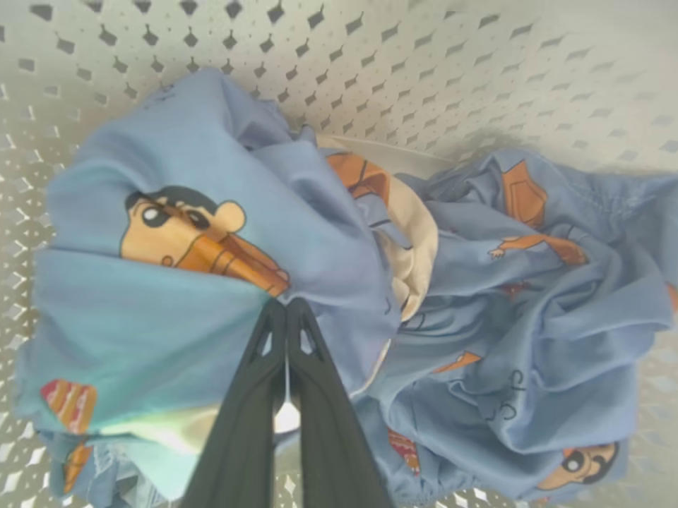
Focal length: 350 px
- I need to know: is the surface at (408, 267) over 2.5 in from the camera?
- Yes.
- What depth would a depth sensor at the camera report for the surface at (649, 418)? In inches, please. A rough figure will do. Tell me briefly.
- It's roughly 6 in from the lens.
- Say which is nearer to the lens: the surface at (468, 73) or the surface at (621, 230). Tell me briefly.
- Should be the surface at (468, 73).
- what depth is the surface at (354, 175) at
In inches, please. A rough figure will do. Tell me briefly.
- The surface at (354, 175) sits about 5 in away.
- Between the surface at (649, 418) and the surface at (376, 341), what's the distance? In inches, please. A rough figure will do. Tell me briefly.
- approx 5 in
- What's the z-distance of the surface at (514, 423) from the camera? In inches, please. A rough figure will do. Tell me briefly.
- Roughly 6 in from the viewpoint.
